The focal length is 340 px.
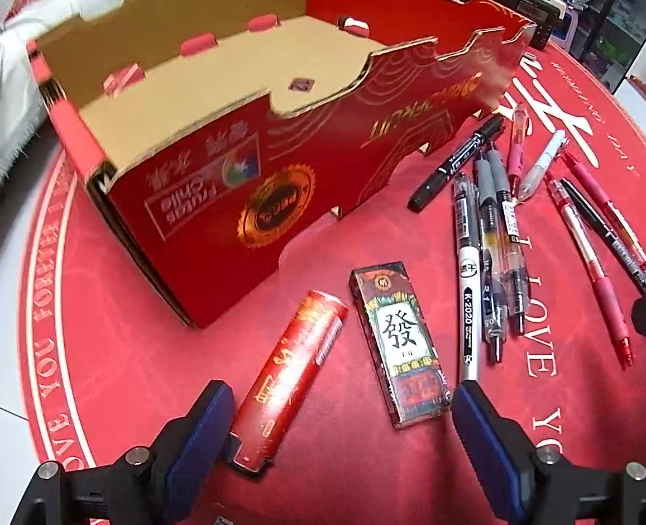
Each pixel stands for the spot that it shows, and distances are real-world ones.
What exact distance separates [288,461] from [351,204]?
0.386ft

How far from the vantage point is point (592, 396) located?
0.13 m

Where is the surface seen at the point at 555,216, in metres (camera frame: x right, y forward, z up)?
(0.152, 0.187, 0.034)

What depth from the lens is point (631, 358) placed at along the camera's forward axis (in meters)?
0.13

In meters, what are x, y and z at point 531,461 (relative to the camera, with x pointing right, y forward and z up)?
(0.051, 0.062, -0.048)

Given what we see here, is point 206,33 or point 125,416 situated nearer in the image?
point 125,416

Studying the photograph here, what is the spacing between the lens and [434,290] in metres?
0.15

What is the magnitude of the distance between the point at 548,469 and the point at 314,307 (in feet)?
0.33

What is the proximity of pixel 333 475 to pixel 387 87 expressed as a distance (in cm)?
14.4

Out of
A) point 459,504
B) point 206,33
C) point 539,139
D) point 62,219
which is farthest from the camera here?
point 206,33

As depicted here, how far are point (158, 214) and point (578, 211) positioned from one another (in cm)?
24.8

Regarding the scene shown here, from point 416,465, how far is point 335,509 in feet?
0.12

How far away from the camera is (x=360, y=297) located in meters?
0.14

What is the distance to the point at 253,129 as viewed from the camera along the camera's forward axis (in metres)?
0.08

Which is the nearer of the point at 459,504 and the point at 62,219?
the point at 459,504

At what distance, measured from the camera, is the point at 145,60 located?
23.7 cm

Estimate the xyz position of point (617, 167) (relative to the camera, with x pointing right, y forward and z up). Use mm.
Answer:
(293, 241, 107)

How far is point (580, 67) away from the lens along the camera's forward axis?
40.6 centimetres

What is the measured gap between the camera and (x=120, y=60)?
21.8 cm

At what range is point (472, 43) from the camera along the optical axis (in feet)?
0.42

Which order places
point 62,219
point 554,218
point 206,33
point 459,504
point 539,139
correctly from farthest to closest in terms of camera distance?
point 206,33, point 539,139, point 554,218, point 62,219, point 459,504

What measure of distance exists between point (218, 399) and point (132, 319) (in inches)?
2.63

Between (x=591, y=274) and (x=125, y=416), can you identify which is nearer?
(x=125, y=416)
